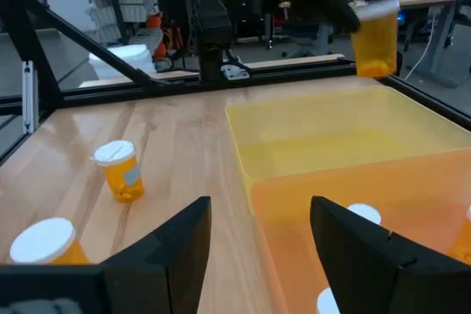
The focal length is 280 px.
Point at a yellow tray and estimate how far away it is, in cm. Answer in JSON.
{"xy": [355, 126], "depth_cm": 45.1}
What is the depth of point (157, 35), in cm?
276.8
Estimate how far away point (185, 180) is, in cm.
38.1
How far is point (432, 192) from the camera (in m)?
0.298
